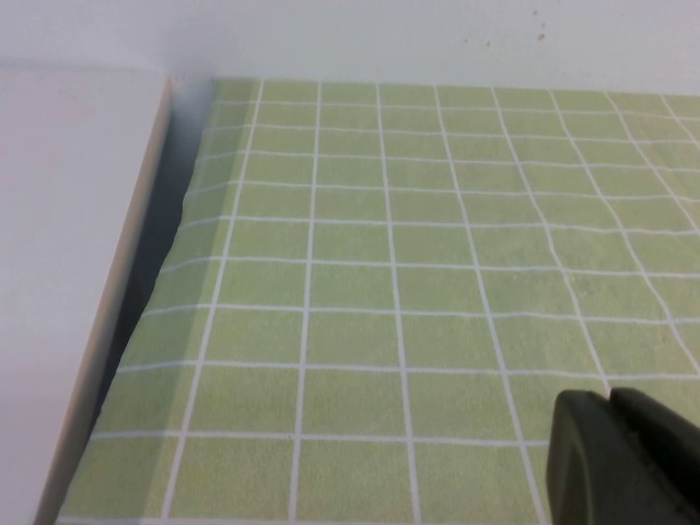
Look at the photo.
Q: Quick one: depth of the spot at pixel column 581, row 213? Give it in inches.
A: It's about 18.3in away.
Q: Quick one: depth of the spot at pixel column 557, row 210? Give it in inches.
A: It's about 18.4in away.
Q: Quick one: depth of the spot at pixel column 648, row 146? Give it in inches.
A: It's about 21.7in away.
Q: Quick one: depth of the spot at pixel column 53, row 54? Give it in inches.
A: It's about 23.4in away.
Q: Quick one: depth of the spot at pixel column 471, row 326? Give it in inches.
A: It's about 14.5in away.
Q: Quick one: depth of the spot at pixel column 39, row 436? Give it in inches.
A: It's about 11.8in away.
